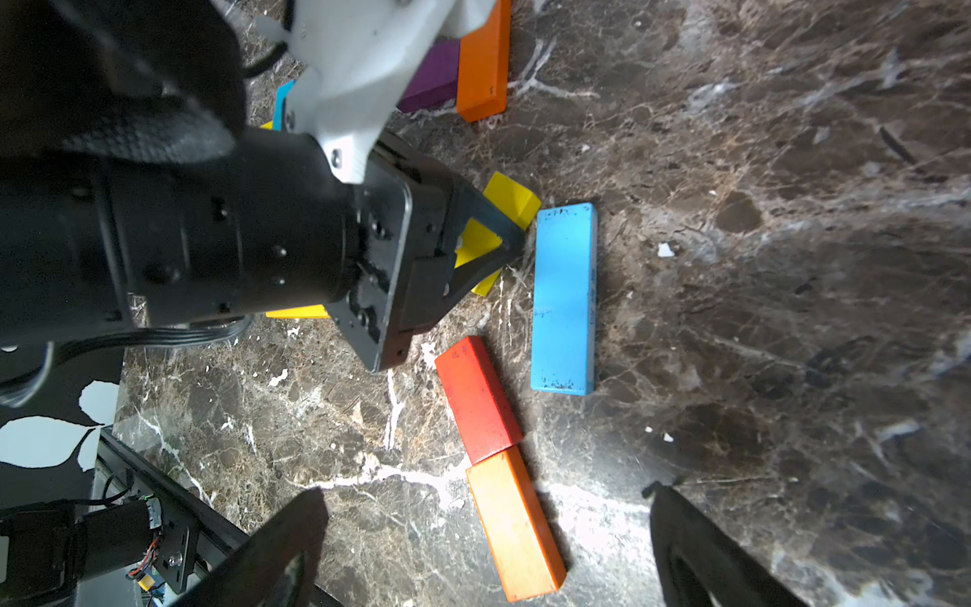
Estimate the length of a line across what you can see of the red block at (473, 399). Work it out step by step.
Actual size ≈ 3.2 cm
Edges: (451, 409), (501, 387)
Apparent size = √((501 - 451)² + (409 - 387)²) = 55 px
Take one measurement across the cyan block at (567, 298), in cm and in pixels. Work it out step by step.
Actual size ≈ 3.0 cm
Edges: (534, 298), (595, 299)
Apparent size = √((595 - 534)² + (299 - 298)²) = 61 px
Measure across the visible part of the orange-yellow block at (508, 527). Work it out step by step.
Actual size ≈ 3.1 cm
Edges: (486, 535), (543, 515)
Apparent size = √((543 - 486)² + (535 - 515)²) = 60 px
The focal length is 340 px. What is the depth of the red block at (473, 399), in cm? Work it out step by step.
Distance = focal length × actual size / apparent size = 340 × 3.2 / 55 = 19.8 cm
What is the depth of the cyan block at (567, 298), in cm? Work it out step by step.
Distance = focal length × actual size / apparent size = 340 × 3.0 / 61 = 16.7 cm
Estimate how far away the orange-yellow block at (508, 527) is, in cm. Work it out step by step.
Distance = focal length × actual size / apparent size = 340 × 3.1 / 60 = 17.6 cm
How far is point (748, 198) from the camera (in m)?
0.14
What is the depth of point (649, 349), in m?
0.16
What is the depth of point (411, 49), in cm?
9.8
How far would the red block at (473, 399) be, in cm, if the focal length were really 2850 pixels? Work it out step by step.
Distance = focal length × actual size / apparent size = 2850 × 3.2 / 55 = 165.8 cm
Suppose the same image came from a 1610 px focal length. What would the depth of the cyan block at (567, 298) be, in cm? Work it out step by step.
Distance = focal length × actual size / apparent size = 1610 × 3.0 / 61 = 79.2 cm
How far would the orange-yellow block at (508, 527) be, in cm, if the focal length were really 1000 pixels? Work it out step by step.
Distance = focal length × actual size / apparent size = 1000 × 3.1 / 60 = 51.7 cm
